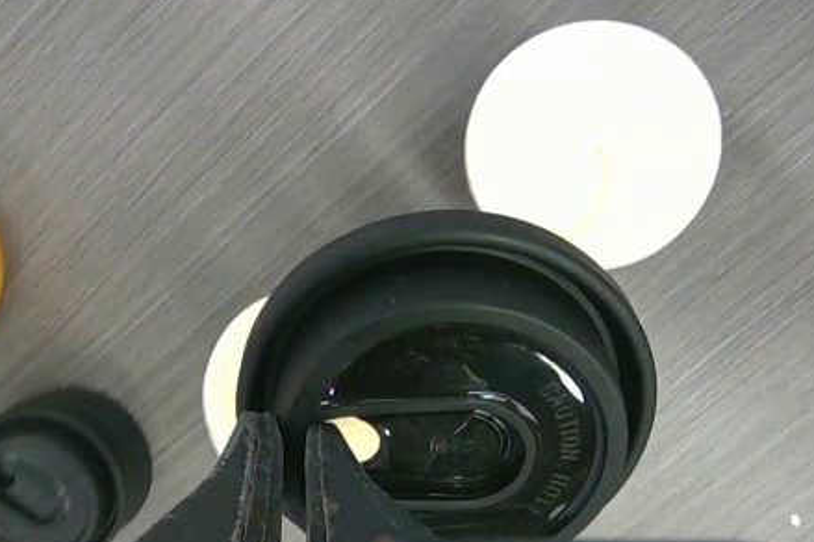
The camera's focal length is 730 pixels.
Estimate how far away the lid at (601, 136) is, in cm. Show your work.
True size ≈ 8.8 cm
Edge pixels: (486, 82), (711, 188)
Apparent size = √((711 - 486)² + (188 - 82)²) = 249 px
Distance = focal length · true size / apparent size = 730 · 8.8 / 249 = 25.8 cm
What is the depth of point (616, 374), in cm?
14.3
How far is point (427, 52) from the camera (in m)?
0.372
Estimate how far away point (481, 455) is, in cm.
14.6
